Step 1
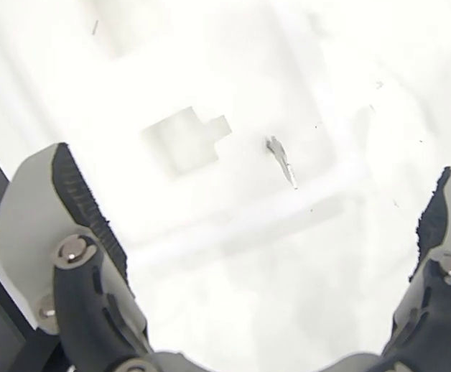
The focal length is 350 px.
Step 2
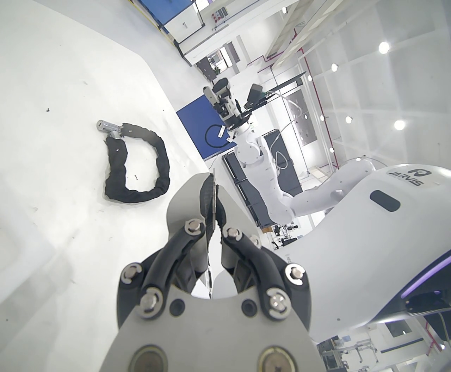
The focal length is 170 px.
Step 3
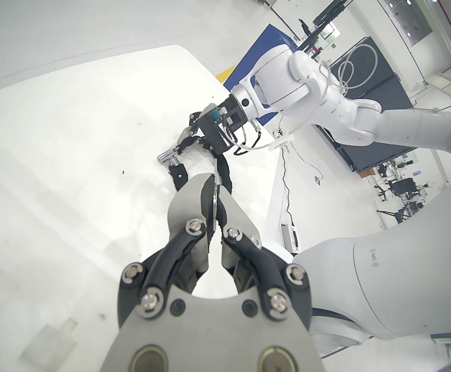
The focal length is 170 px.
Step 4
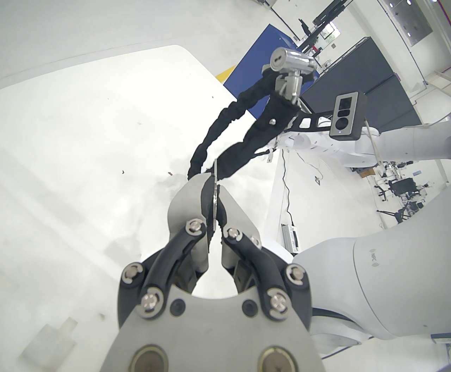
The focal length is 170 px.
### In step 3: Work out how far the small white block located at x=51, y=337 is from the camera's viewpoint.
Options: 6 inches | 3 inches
6 inches

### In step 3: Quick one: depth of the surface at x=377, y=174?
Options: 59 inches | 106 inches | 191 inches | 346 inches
191 inches

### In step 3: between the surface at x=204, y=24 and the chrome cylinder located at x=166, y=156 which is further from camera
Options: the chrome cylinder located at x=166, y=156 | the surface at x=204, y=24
the surface at x=204, y=24

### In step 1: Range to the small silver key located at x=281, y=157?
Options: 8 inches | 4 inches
8 inches

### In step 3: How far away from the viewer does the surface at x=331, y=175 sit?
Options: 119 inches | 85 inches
119 inches

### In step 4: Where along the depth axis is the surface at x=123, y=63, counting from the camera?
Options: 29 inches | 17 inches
17 inches

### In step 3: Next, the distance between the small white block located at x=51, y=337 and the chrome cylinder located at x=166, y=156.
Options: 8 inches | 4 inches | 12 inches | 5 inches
12 inches

